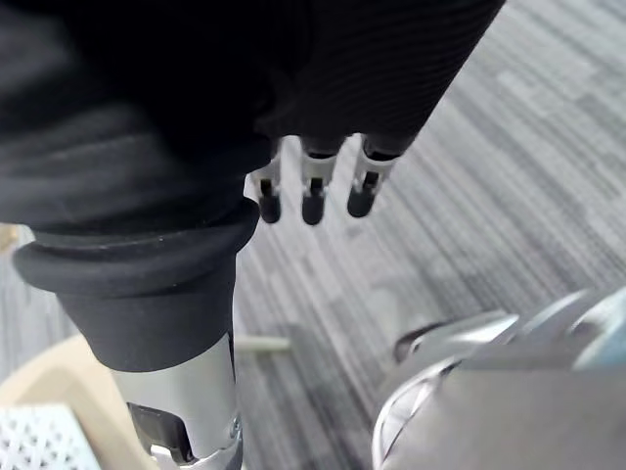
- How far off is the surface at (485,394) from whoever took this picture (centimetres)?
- 22.6 cm
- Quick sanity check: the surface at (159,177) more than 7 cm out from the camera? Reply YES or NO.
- NO
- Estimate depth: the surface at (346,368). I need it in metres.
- 0.530 m
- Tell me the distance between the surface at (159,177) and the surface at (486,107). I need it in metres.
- 0.737 m
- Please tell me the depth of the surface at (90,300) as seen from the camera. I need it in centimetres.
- 5.9 cm
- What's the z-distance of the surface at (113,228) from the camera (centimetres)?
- 4.9 cm
